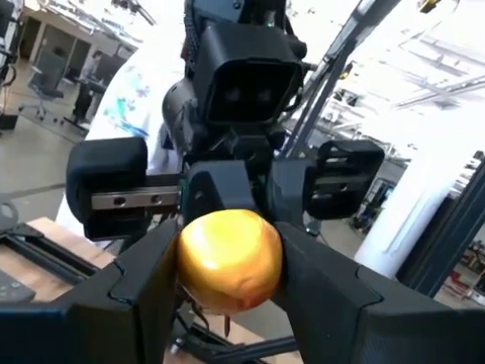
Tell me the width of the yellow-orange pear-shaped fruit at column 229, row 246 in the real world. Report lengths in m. approx. 0.028 meters
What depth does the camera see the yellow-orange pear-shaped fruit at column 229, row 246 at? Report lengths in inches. approx. 3.4 inches
